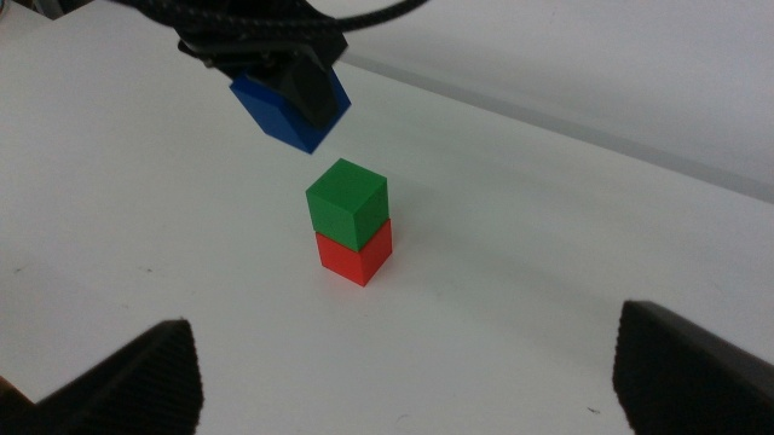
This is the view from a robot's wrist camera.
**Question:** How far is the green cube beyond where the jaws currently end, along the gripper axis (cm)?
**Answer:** 32.5

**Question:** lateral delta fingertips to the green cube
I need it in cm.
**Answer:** left 3.8

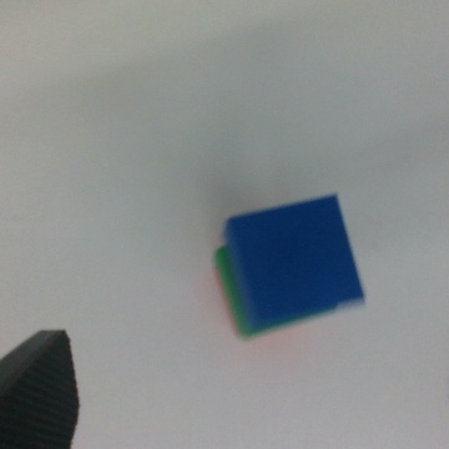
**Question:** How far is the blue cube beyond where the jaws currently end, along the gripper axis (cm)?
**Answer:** 13.2

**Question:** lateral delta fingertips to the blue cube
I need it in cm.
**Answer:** right 1.6

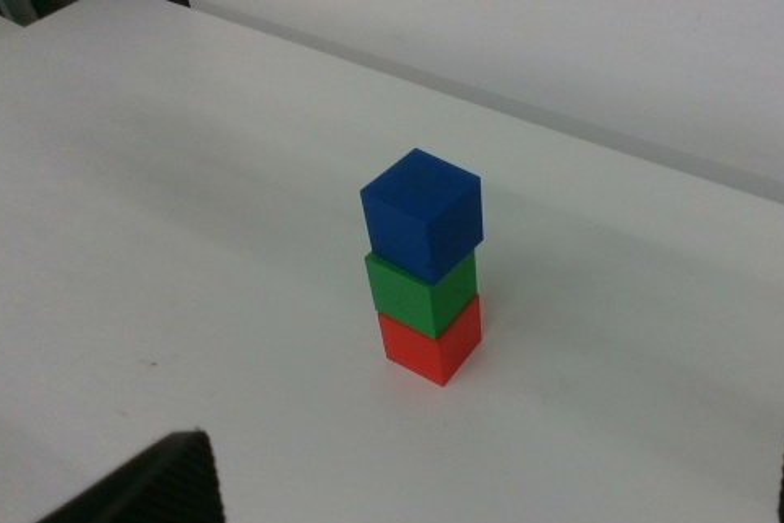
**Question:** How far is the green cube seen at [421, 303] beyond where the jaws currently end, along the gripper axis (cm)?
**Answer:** 31.8

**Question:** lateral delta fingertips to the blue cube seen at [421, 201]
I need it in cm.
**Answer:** left 3.6

